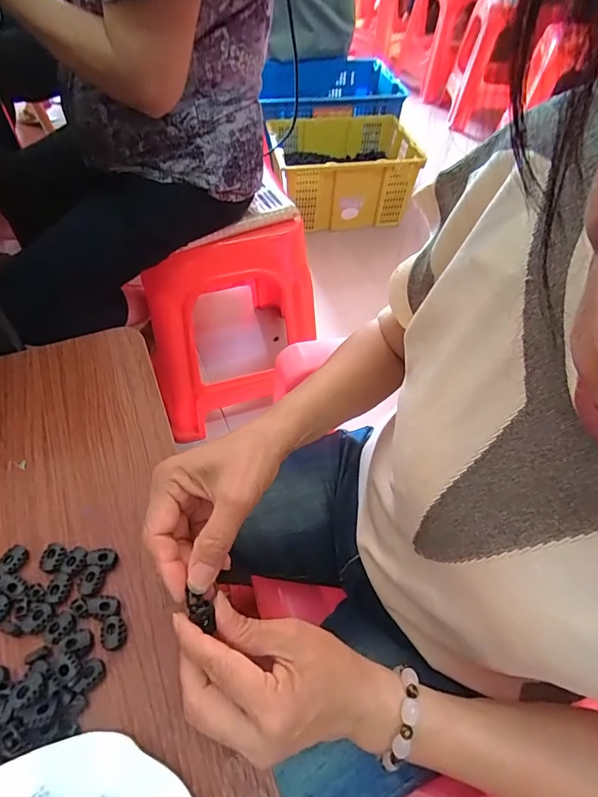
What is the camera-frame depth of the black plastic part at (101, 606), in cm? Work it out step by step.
Opposite edges: (86, 606), (120, 606)
Real size parallel to the image plane ≈ 2.6 cm
Size in the image = 120 - 86 = 34 px
Focal length ≈ 440 px
Distance from the camera = focal length · real size / size in the image = 440 · 2.6 / 34 = 33.6 cm
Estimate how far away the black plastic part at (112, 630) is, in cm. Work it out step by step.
Opposite edges: (113, 614), (113, 651)
Real size parallel to the image plane ≈ 2.7 cm
Size in the image = 651 - 614 = 37 px
Distance from the camera = focal length · real size / size in the image = 440 · 2.7 / 37 = 32.1 cm
